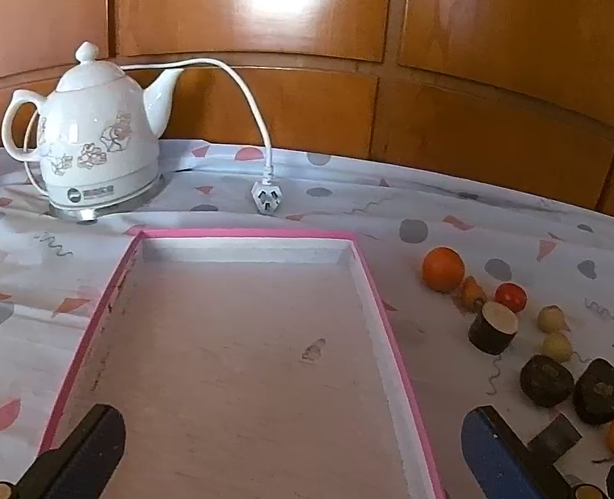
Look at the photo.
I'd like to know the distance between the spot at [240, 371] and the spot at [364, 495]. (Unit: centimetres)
About 10.9 centimetres apart.

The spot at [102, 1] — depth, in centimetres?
The depth is 44.5 centimetres.

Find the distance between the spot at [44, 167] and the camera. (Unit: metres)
About 0.383 metres from the camera.

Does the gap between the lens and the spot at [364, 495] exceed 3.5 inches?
Yes.

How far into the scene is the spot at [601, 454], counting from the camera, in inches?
The spot at [601, 454] sits about 7.8 inches away.

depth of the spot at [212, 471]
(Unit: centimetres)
It's roughly 18.0 centimetres from the lens.

